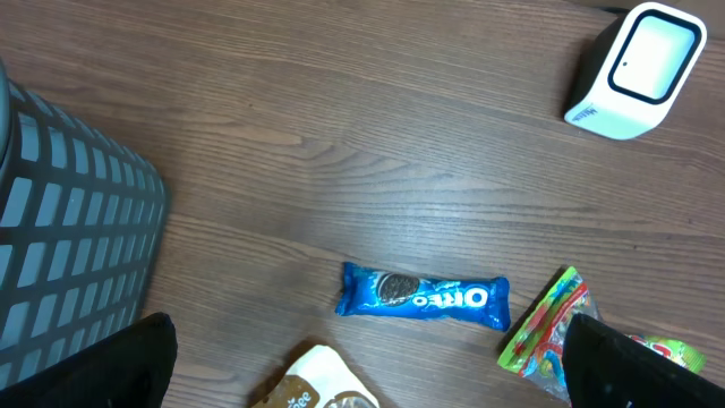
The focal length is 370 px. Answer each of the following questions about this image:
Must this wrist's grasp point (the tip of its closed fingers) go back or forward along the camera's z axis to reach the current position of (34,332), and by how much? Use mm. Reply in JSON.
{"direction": "forward", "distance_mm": 131}

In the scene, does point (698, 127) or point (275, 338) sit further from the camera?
point (698, 127)

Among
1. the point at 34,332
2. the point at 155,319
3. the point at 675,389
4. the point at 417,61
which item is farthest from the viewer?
the point at 417,61

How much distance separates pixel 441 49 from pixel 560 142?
0.189 metres

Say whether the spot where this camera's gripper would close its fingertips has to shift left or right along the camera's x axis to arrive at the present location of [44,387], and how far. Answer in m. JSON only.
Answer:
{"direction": "left", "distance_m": 0.051}

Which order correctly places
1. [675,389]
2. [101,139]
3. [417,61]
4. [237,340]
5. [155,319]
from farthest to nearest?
[417,61]
[237,340]
[101,139]
[155,319]
[675,389]

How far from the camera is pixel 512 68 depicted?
46.1cm

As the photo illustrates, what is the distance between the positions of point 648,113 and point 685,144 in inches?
4.83

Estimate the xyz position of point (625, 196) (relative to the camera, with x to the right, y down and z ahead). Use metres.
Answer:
(0.328, -0.010, 0.458)

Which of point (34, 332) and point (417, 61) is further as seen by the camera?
point (417, 61)

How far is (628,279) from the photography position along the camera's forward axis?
451 millimetres

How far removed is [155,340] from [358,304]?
322mm

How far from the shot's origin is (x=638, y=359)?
6.8 cm

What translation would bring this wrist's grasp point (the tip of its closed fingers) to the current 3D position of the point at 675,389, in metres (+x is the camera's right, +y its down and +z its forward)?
(0.053, -0.003, -0.034)

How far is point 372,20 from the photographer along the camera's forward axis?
456mm

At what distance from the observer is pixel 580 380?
81 mm

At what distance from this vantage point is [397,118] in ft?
1.472

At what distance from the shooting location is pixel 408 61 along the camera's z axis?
1.491 feet

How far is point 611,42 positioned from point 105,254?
0.530 m

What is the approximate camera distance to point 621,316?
447mm

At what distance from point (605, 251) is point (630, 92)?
0.188m

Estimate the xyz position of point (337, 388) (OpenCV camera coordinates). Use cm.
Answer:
(-3.0, 20.0, 40.0)

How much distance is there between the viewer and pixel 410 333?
43.2 centimetres

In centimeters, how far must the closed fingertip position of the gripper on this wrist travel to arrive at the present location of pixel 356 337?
35.4

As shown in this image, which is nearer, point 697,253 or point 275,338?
point 275,338

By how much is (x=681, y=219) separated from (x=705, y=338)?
14.8cm

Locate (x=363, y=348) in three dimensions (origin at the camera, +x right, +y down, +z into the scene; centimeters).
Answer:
(-0.2, 16.7, 42.8)
